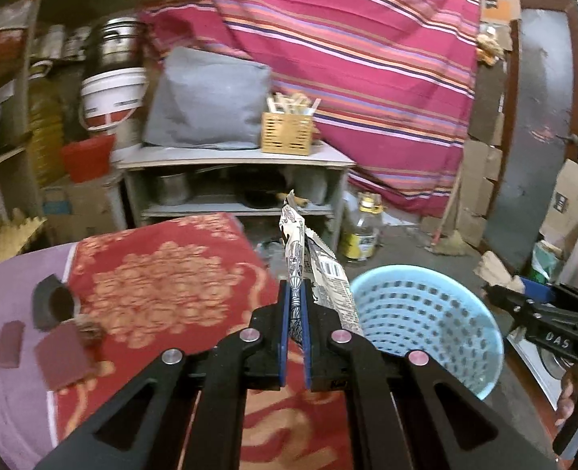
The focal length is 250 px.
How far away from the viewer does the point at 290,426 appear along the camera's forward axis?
7.05 inches

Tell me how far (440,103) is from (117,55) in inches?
61.18

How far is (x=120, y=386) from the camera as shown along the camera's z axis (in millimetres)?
182

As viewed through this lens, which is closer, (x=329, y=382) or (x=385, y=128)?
(x=329, y=382)

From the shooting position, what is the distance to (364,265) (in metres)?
1.201

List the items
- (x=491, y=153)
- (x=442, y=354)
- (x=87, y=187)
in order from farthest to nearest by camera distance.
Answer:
(x=491, y=153)
(x=87, y=187)
(x=442, y=354)

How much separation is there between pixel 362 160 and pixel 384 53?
0.579 meters

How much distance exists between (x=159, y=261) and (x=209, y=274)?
0.100 metres

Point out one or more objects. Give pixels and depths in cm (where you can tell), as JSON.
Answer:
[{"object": "light blue trash basket", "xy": [424, 320], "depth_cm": 38.3}, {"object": "striped curtain", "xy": [355, 71], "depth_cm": 92.5}, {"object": "dark cup", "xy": [51, 302]}, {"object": "red patterned cloth", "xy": [166, 276], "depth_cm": 34.2}, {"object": "printed silver foil wrapper", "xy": [318, 268]}, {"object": "wooden holder", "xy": [286, 131], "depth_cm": 72.4}]

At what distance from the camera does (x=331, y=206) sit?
0.890m

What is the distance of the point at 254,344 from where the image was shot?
71 millimetres

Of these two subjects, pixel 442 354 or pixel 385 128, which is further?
pixel 385 128

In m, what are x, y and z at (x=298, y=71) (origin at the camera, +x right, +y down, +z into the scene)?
(0.037, -0.685, 0.885)

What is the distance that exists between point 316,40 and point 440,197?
1198 millimetres

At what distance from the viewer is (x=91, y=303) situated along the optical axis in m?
0.267

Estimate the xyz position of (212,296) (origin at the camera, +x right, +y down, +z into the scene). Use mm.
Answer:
(-103, 83, 317)

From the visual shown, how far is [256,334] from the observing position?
0.245 ft

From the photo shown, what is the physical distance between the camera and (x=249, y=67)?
25.98 inches
